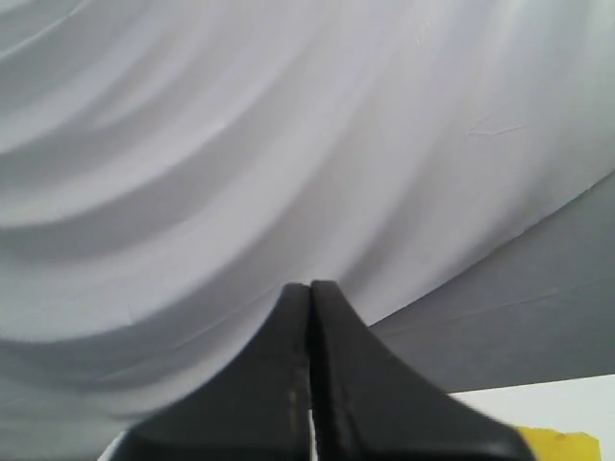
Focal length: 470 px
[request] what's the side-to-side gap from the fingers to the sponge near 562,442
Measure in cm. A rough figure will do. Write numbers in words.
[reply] Twenty-two centimetres to the right
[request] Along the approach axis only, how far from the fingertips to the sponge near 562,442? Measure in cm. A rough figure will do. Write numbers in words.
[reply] Twenty-one centimetres
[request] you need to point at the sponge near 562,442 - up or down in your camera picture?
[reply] Down
